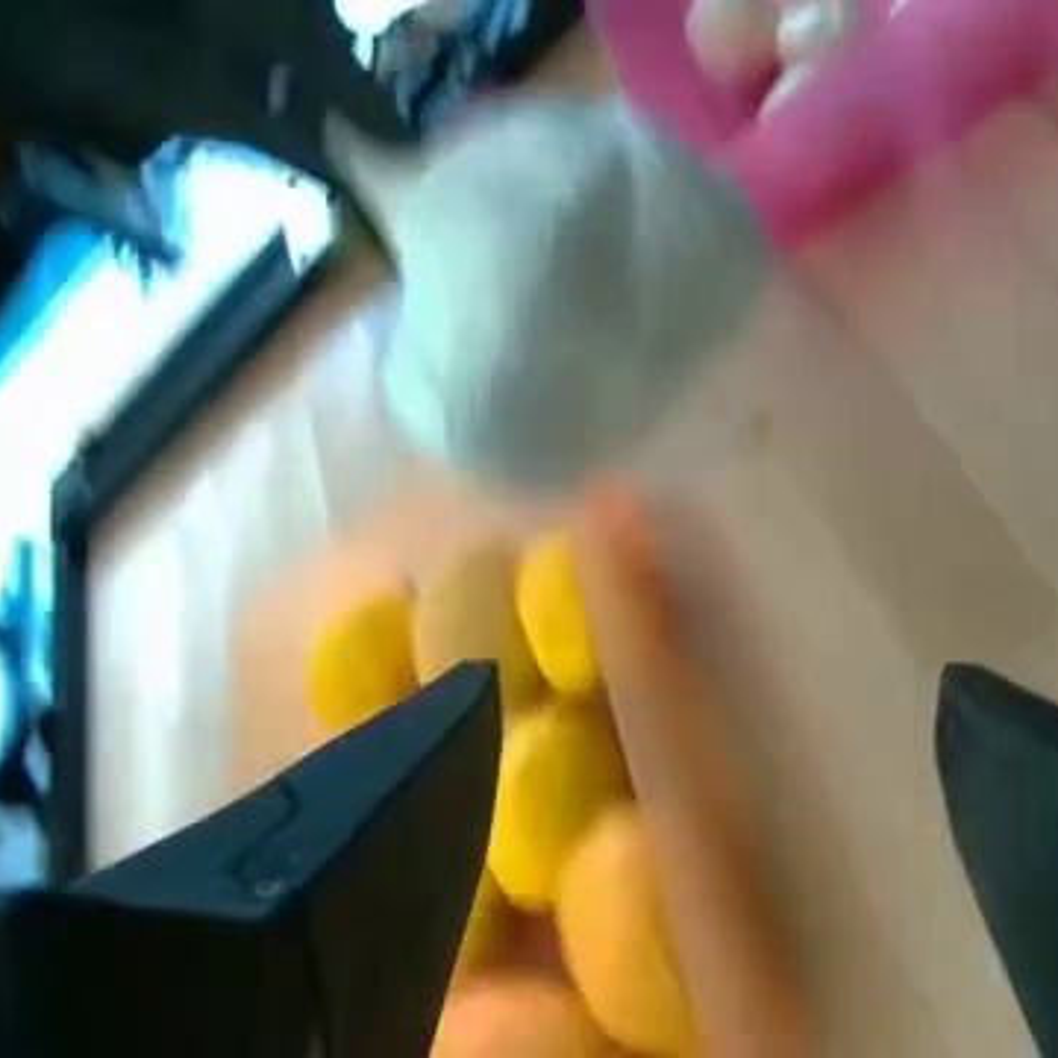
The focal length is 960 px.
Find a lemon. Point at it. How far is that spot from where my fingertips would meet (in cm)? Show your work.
Where the fingertips would meet: pixel (728, 705), depth ≈ 11.0 cm
Lemon: pixel (562, 768), depth ≈ 31.0 cm
Ahead = object depth - fingertip depth = 31.0 - 11.0 = 20.0 cm
Right of the fingertips ≈ -3.5 cm
Down from the fingertips ≈ 5.6 cm
Straight-line distance = sqrt(ahead^2 + right^2 + down^2) = sqrt(20.0^2 + (-3.5)^2 + 5.6^2) = 21.1 cm
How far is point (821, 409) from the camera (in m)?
0.35
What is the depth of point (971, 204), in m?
0.34
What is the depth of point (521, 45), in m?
0.53
